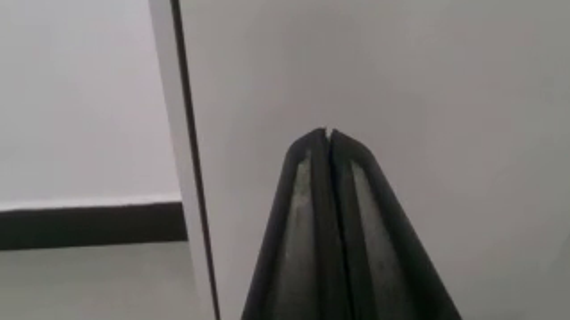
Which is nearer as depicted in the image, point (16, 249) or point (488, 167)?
point (488, 167)

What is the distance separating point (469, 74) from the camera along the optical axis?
0.26m

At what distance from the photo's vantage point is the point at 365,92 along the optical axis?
0.26m

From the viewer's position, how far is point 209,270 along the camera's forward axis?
1.066 ft

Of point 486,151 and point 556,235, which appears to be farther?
point 556,235

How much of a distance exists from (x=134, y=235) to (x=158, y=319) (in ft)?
0.35

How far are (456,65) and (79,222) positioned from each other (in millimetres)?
534

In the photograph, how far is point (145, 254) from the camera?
2.281 ft

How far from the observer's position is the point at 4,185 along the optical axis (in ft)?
2.07

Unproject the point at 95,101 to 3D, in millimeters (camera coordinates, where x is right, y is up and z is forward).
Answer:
(-184, 57, 565)

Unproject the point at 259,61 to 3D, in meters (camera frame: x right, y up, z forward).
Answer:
(-0.010, 0.039, 0.238)

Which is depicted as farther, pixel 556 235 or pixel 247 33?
pixel 556 235

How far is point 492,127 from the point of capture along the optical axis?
0.928 ft

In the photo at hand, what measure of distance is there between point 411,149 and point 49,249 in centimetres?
54.9

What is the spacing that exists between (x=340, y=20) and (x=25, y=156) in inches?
18.88

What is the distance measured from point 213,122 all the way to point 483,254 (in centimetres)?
20.1

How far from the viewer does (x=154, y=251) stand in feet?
2.29

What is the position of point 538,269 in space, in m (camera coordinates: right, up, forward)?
(0.166, -0.072, 0.382)

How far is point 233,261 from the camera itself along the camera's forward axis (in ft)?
1.05

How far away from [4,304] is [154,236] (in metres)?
0.18

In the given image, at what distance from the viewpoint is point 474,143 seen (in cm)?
28.9

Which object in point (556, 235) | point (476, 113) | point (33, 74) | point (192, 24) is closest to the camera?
point (192, 24)

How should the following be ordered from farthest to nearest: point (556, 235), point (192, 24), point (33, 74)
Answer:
point (33, 74)
point (556, 235)
point (192, 24)
